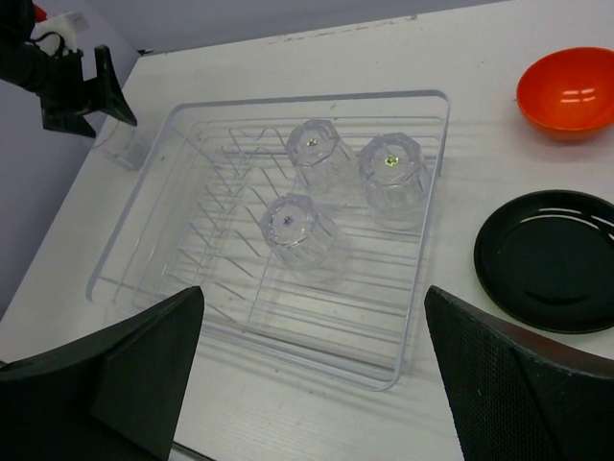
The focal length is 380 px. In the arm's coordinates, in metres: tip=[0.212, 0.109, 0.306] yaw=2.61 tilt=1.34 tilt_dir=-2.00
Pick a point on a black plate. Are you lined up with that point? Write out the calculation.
Black plate: pixel (544, 249)
Where the gripper would land if lowered straight down: (420, 365)
Error right in the picture: about 0.140 m
Error up in the picture: about 0.109 m
Picture right, in the arm's axes = (cos(yaw), sin(yaw)) = (cos(2.61), sin(2.61)) = (-0.862, 0.507)
Picture up, in the arm's axes = (-sin(yaw), cos(yaw)) = (-0.507, -0.862)
Move = error right * picture right + error up * picture up = 0.140 * (-0.862, 0.507) + 0.109 * (-0.507, -0.862) = (-0.176, -0.023) m
Goal = tip + move = (0.212, 0.109) + (-0.176, -0.023) = (0.036, 0.086) m
Distance to move = sqrt((-0.176)^2 + (-0.023)^2) = 0.177 m
Lined up (within 0.02 m)? 0.177 >= 0.02, so no
